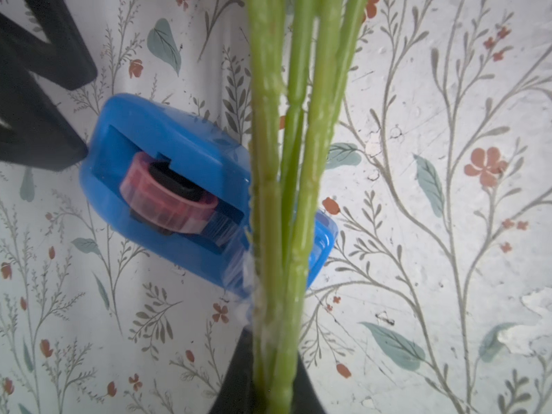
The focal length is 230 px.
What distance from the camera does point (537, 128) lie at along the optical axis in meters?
0.093

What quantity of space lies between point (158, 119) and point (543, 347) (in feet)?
0.587

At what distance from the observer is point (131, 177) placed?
8.5 cm

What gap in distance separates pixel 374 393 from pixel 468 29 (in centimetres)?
16.0

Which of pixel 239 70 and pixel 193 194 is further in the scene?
pixel 239 70

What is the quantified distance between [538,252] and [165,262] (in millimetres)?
184

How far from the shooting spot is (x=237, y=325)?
0.446 ft

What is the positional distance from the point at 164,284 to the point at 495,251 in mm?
174

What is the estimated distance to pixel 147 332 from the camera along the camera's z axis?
155 millimetres

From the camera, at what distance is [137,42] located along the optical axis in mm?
137

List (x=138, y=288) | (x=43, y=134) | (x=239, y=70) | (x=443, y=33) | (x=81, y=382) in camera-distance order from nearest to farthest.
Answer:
(x=43, y=134) → (x=443, y=33) → (x=239, y=70) → (x=138, y=288) → (x=81, y=382)

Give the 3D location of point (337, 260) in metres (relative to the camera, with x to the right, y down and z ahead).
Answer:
(0.030, 0.025, 0.118)

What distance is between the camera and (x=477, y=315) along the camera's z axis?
0.341 ft

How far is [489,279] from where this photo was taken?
102 mm

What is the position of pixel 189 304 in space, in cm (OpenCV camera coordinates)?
(-5.4, 5.7, 14.4)

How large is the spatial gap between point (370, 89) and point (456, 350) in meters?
0.118

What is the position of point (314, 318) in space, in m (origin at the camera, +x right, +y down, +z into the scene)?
(0.020, 0.056, 0.124)

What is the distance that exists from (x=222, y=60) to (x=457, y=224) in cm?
13.7

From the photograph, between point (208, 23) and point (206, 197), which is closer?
point (206, 197)

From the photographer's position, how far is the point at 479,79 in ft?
0.316

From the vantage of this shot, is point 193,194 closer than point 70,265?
Yes

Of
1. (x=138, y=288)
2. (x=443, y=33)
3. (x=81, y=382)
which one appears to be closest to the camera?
(x=443, y=33)

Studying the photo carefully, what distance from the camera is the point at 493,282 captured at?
0.332 feet
